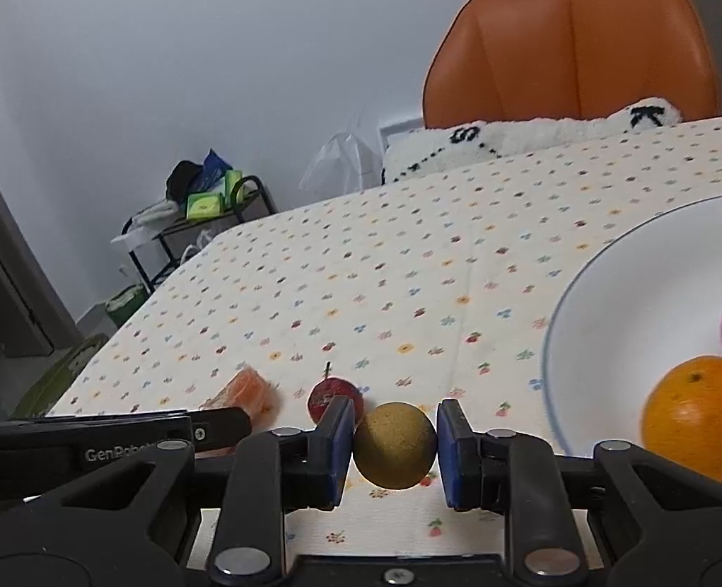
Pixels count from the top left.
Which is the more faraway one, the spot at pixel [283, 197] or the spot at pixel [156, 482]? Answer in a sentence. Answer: Of the spot at pixel [283, 197] and the spot at pixel [156, 482], the one farther from the camera is the spot at pixel [283, 197].
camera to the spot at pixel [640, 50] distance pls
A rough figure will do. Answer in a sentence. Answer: The spot at pixel [640, 50] is at a depth of 2 feet.
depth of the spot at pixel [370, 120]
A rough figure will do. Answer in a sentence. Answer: The spot at pixel [370, 120] has a depth from the camera of 6 feet.
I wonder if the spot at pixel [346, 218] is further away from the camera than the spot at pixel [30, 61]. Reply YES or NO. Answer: NO.
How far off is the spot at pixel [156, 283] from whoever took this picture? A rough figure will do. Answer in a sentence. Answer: The z-distance from the camera to the spot at pixel [156, 283] is 7 feet.
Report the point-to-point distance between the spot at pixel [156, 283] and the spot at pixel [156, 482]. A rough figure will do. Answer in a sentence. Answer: The vector from the spot at pixel [156, 283] to the spot at pixel [156, 482] has a length of 7 feet.
